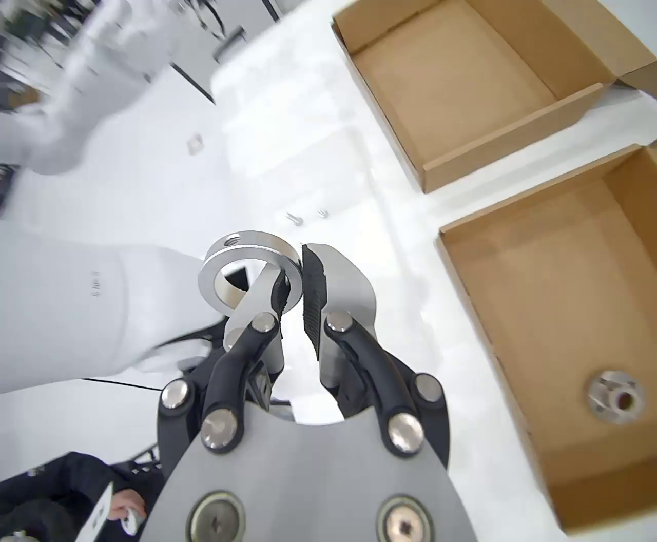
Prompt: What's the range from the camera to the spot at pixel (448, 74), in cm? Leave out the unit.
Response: 34

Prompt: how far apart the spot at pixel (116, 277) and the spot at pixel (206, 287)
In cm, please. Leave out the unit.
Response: 33

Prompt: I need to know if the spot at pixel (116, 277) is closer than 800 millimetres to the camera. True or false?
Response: true

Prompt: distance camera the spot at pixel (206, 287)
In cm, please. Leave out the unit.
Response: 13

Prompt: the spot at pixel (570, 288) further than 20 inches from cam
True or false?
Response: false

